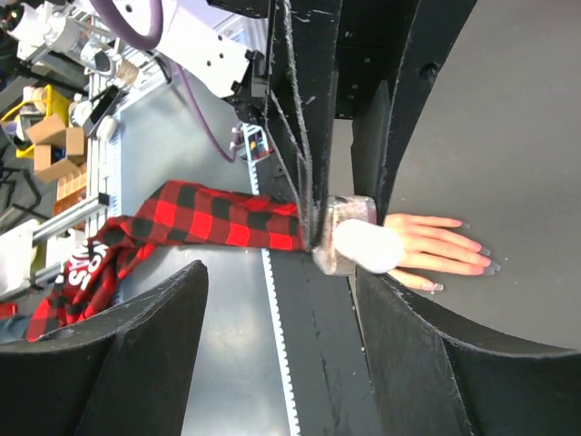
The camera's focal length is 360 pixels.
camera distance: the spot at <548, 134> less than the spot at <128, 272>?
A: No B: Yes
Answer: B: Yes
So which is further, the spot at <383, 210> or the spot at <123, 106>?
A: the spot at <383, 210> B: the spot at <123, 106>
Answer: B: the spot at <123, 106>
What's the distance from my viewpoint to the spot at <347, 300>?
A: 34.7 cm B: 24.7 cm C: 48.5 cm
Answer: C: 48.5 cm
